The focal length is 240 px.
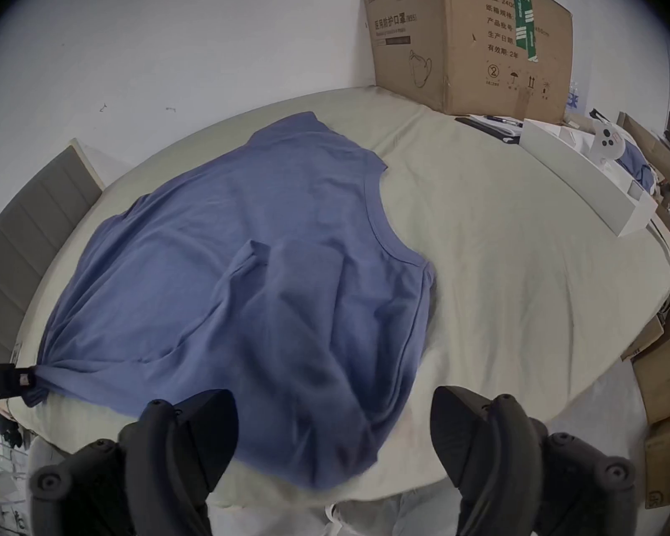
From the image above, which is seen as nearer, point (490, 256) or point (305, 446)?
point (305, 446)

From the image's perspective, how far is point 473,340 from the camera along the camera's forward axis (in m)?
0.144

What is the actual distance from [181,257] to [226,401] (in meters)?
0.217

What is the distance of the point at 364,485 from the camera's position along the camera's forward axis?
9.8 cm

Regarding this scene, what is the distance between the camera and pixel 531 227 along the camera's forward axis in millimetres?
206

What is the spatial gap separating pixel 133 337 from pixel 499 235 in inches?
15.55

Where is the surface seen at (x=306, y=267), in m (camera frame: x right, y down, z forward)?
(-0.023, 0.000, 0.194)

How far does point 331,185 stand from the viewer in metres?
0.291

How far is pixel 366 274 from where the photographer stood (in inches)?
7.62

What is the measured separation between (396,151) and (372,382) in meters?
0.331

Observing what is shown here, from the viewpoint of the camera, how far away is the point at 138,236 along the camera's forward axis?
12.51 inches

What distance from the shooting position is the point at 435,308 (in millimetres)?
165

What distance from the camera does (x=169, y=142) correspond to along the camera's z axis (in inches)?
34.10

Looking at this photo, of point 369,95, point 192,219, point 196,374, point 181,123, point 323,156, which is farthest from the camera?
point 181,123

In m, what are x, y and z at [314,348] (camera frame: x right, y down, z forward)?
(-0.013, 0.052, 0.147)

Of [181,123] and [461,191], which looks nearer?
[461,191]

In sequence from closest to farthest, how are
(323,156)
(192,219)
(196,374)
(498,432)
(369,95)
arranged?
(498,432) < (196,374) < (192,219) < (323,156) < (369,95)

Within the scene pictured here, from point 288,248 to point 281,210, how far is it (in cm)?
8.8

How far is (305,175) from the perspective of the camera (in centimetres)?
31.9

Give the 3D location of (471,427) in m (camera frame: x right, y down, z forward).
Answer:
(0.055, 0.062, 0.070)

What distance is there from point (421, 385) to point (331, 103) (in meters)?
0.789

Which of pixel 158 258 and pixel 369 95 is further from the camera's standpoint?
pixel 369 95

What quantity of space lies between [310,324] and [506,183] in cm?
31.7
